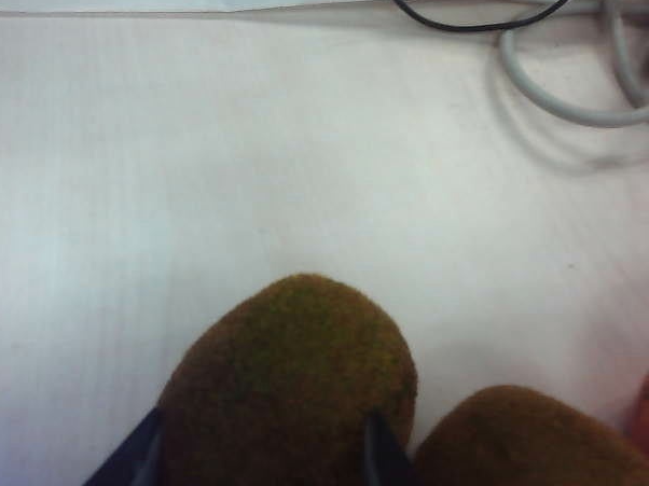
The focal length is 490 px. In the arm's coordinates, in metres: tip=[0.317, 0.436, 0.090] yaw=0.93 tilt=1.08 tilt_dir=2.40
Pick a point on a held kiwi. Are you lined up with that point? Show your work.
Held kiwi: pixel (293, 378)
Where the gripper would land if lowered straight down: (264, 416)
Error right in the picture ≈ 0.004 m
Error up in the picture ≈ 0.006 m
Picture right, in the arm's axes = (cos(yaw), sin(yaw)) = (cos(0.93), sin(0.93)) = (0.598, 0.802)
Picture up, in the arm's axes = (-sin(yaw), cos(yaw)) = (-0.802, 0.598)
Move = error right * picture right + error up * picture up = 0.004 * (0.598, 0.802) + 0.006 * (-0.802, 0.598) = (-0.002, 0.007) m
Goal = tip + move = (0.317, 0.436) + (-0.002, 0.007) = (0.315, 0.443) m
Length of the move = sqrt((-0.002)^2 + 0.007^2) = 0.007 m
Lined up (within 0.02 m)? 0.007 < 0.02, so yes
